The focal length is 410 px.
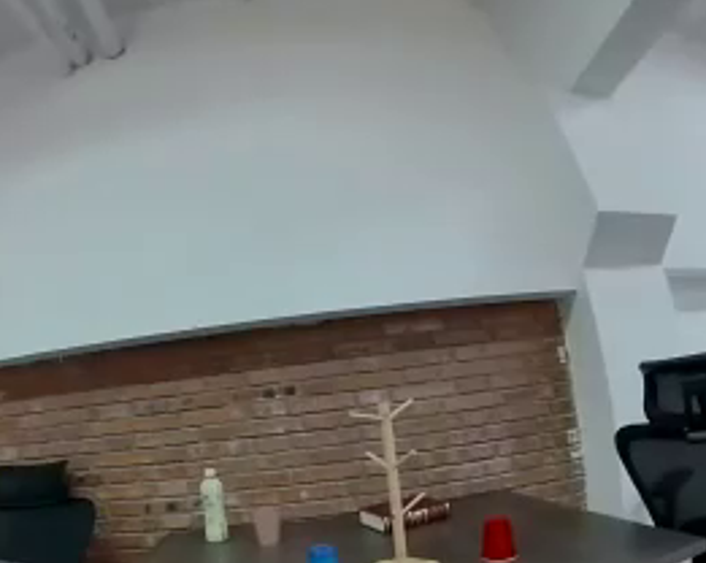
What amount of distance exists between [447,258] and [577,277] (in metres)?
0.50

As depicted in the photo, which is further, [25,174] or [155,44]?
[155,44]

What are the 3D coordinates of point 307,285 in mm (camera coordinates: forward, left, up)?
(1337, 147, -11)

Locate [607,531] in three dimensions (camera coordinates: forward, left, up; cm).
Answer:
(73.9, -58.3, -49.4)

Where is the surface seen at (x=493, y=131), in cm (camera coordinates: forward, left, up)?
(169.3, -56.9, 61.0)

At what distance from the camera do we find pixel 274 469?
1229 millimetres

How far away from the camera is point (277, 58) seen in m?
1.70

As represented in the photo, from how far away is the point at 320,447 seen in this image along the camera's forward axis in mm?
1280

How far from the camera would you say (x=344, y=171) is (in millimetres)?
1514

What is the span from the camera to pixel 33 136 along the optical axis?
1.44 metres

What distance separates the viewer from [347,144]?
1.56 metres

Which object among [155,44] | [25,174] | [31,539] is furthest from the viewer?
[155,44]

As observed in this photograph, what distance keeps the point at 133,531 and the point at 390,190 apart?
1.51 metres

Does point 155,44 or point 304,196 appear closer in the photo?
point 304,196

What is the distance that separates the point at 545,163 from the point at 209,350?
146.7cm

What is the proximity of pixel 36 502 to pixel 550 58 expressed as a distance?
98.36 inches

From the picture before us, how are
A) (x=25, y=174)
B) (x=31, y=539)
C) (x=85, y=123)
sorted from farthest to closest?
(x=85, y=123) → (x=25, y=174) → (x=31, y=539)

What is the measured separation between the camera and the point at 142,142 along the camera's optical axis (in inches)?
57.72

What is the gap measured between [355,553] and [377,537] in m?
0.14

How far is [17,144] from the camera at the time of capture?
4.639 ft

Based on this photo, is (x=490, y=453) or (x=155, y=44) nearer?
(x=490, y=453)

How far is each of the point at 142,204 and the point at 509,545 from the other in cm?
149.8

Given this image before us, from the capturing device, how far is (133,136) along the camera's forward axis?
4.831ft
